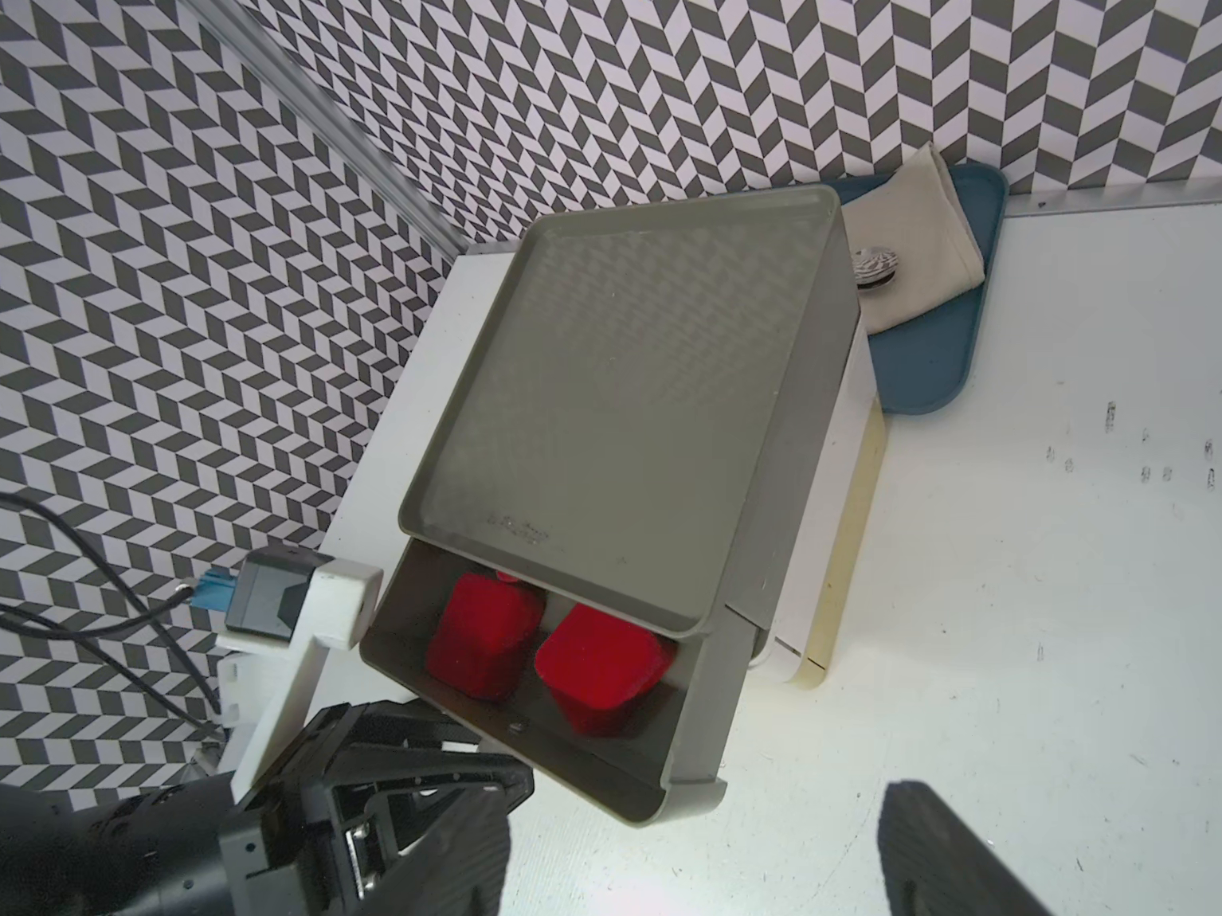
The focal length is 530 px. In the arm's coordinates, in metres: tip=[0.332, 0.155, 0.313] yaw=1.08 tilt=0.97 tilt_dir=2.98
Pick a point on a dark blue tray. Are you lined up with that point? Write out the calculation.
Dark blue tray: at (924, 353)
Spot straight below the gripper: (857, 779)
Offset right in the picture ≈ 0.089 m
Offset up in the picture ≈ 0.282 m
Picture right, in the arm's axes = (cos(yaw), sin(yaw)) = (cos(1.08), sin(1.08)) = (0.471, 0.882)
Picture up, in the arm's axes = (-sin(yaw), cos(yaw)) = (-0.882, 0.471)
Move = offset right × picture right + offset up × picture up = 0.089 × (0.471, 0.882) + 0.282 × (-0.882, 0.471) = (-0.207, 0.211) m
Goal = tip + move = (0.332, 0.155) + (-0.207, 0.211) = (0.125, 0.366) m
Distance to move = √((-0.207)² + 0.211²) = 0.296 m
Lined up (within 0.02 m)? 0.296 ≥ 0.02, so no
